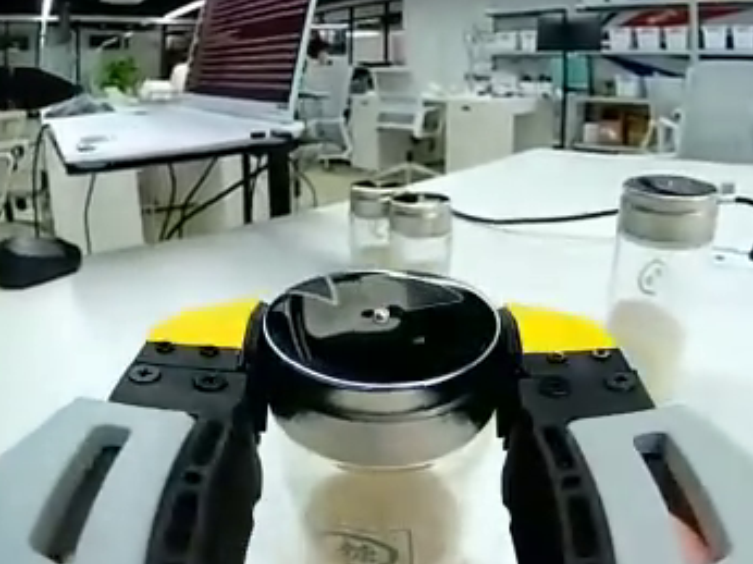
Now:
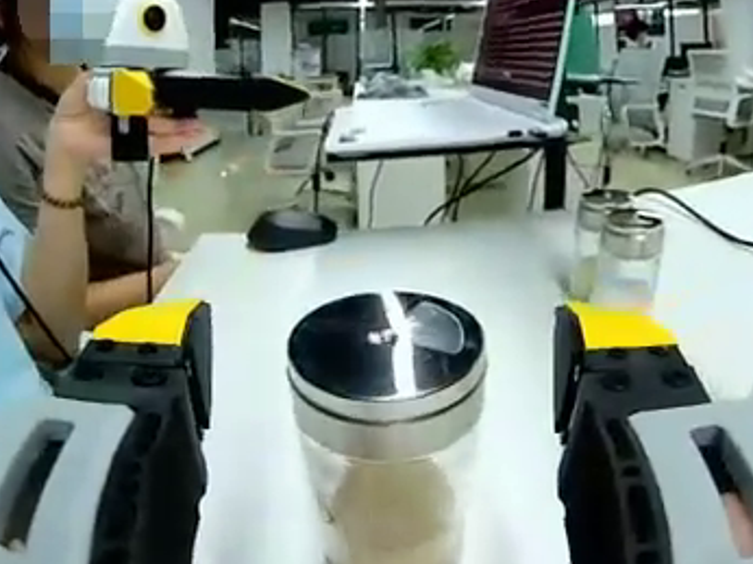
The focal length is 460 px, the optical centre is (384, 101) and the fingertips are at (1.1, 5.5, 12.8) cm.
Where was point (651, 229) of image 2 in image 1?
[441, 206]
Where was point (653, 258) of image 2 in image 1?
[445, 234]
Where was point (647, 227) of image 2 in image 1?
[437, 205]
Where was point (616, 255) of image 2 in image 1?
[409, 236]
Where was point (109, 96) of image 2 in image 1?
out of view
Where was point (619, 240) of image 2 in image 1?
[410, 221]
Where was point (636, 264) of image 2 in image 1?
[430, 242]
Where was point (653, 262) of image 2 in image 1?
[446, 239]
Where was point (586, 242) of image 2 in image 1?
[366, 231]
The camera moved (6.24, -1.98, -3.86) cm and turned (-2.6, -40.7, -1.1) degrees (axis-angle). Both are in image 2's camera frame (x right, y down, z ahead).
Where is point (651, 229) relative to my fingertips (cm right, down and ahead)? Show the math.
Same point in image 1: (441, 206)
Lens distortion: too large to triangulate
Estimated depth ~ 25.4 cm
Right of the camera ~ 17.3 cm
Down from the camera ~ 8.3 cm
Offset = (right, down, depth) - fingertips = (17.3, 8.3, 25.4) - (1.1, 5.5, 12.8) = (16.2, 2.8, 12.6) cm
Would closing now pinch that exact spot? no
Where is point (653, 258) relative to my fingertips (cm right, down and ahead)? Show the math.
Same point in image 1: (445, 234)
Lens distortion: too large to triangulate
Estimated depth ~ 25.4 cm
Right of the camera ~ 17.8 cm
Down from the camera ~ 10.4 cm
Offset = (right, down, depth) - fingertips = (17.8, 10.4, 25.4) - (1.1, 5.5, 12.8) = (16.7, 4.9, 12.6) cm
Would closing now pinch that exact spot? no
